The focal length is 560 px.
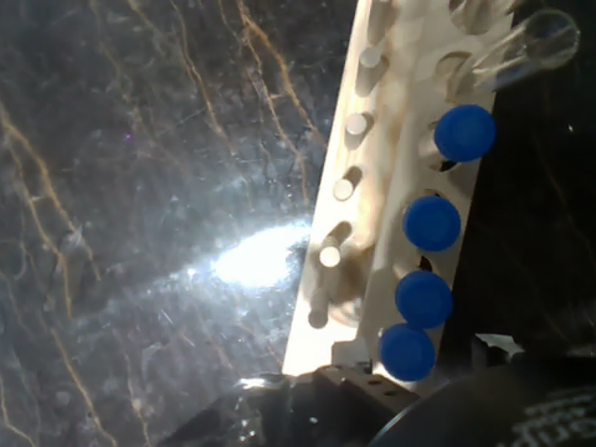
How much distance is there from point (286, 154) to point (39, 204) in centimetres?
14.2

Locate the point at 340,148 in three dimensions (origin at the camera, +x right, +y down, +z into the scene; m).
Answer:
(0.023, -0.040, 0.298)

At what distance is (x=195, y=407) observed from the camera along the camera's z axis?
12.89 inches

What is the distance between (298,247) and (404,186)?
99 mm

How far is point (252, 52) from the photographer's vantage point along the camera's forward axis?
1.044 feet

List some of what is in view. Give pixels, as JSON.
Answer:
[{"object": "taller uncapped clear tube", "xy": [527, 47]}]

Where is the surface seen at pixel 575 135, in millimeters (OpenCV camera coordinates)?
(157, -50, 313)

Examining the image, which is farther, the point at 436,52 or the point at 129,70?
the point at 129,70

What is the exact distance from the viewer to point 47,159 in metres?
0.325

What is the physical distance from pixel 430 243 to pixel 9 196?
244 mm

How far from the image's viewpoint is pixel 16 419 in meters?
0.332

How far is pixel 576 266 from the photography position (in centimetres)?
31.6

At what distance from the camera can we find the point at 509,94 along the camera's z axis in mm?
313

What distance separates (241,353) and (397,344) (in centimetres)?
13.9

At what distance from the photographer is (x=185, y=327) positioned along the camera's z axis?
1.069 feet

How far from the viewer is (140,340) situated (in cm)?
32.7

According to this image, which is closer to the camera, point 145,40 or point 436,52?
point 436,52

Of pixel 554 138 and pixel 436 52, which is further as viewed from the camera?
pixel 554 138
